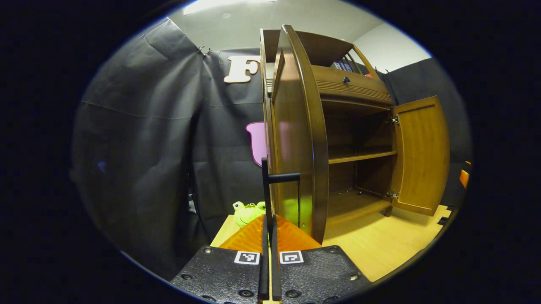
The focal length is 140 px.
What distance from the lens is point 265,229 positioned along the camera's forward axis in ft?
0.328

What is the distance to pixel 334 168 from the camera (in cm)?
59.0

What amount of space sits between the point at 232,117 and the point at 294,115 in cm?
49.3

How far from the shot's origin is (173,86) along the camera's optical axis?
0.377 meters

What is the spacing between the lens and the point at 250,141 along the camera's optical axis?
0.592 m

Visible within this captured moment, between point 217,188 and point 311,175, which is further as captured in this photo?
point 217,188

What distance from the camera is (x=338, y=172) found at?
592 millimetres

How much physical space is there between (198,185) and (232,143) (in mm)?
264

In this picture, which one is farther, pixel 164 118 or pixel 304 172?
pixel 164 118

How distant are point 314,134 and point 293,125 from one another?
0.181ft

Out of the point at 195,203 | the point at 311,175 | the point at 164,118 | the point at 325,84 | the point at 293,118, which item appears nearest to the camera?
the point at 311,175

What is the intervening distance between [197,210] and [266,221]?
1.824ft

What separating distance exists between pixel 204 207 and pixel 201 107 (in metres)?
0.529

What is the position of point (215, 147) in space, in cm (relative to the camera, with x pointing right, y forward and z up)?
(-24.2, 56.4, 3.4)

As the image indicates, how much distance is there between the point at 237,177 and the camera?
57.9 centimetres

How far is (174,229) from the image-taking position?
0.313 m

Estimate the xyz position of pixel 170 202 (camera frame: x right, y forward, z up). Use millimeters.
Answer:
(-335, 338, -183)

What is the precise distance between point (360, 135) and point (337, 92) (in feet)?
1.309

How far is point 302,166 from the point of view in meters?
0.143

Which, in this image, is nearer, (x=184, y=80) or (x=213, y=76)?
(x=184, y=80)

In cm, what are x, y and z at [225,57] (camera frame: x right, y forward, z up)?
(-28.4, 60.9, 69.4)

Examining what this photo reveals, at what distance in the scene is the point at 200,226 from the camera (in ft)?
1.592

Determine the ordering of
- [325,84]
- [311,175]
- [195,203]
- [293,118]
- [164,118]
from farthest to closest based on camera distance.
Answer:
[195,203] > [164,118] > [325,84] > [293,118] > [311,175]
